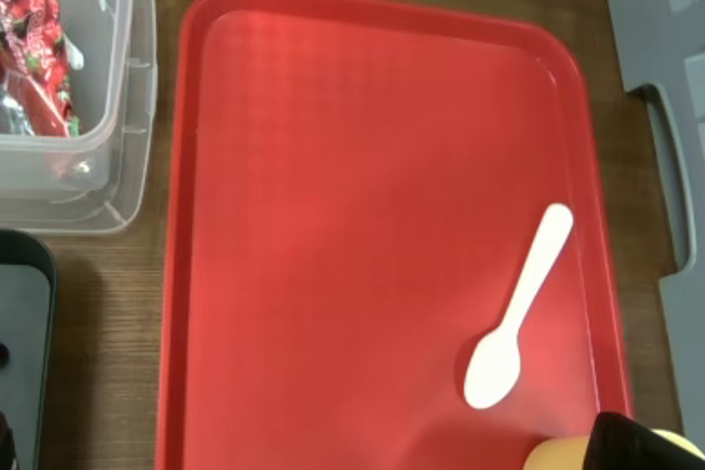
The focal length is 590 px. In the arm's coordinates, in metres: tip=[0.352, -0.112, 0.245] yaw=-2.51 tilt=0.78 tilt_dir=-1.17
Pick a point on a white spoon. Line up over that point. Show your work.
White spoon: pixel (495, 362)
Going straight down, the gripper lands at: (204, 422)
Error right in the picture ~ 0.182 m
Error up in the picture ~ 0.038 m
Picture right, in the arm's axes = (cos(yaw), sin(yaw)) = (cos(-2.51), sin(-2.51)) = (-0.807, -0.590)
Picture up, in the arm's axes = (-sin(yaw), cos(yaw)) = (0.590, -0.807)
Move = error right * picture right + error up * picture up = 0.182 * (-0.807, -0.590) + 0.038 * (0.590, -0.807) = (-0.124, -0.138) m
Goal = tip + move = (0.352, -0.112) + (-0.124, -0.138) = (0.228, -0.250) m
Distance to move = sqrt((-0.124)**2 + (-0.138)**2) = 0.186 m
Lined up to begin with (within 0.02 m)? 0.186 >= 0.02, so no
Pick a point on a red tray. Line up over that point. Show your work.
Red tray: pixel (386, 142)
Going straight down, the gripper lands at: (204, 422)
Error right in the picture ~ 0.114 m
Error up in the picture ~ 0.184 m
Picture right, in the arm's axes = (cos(yaw), sin(yaw)) = (cos(-2.51), sin(-2.51)) = (-0.807, -0.590)
Picture up, in the arm's axes = (-sin(yaw), cos(yaw)) = (0.590, -0.807)
Move = error right * picture right + error up * picture up = 0.114 * (-0.807, -0.590) + 0.184 * (0.590, -0.807) = (0.017, -0.216) m
Goal = tip + move = (0.352, -0.112) + (0.017, -0.216) = (0.369, -0.328) m
Distance to move = sqrt(0.017**2 + (-0.216)**2) = 0.217 m
Lined up to begin with (within 0.02 m)? 0.217 >= 0.02, so no
